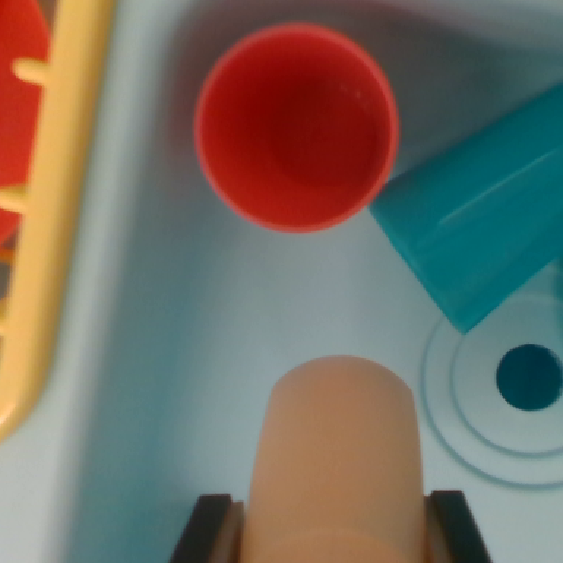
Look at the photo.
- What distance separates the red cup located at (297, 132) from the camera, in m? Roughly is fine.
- That's 0.23 meters.
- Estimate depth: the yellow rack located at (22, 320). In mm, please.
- The depth is 174 millimeters.
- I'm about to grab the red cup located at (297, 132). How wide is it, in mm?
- Approximately 41 millimeters.
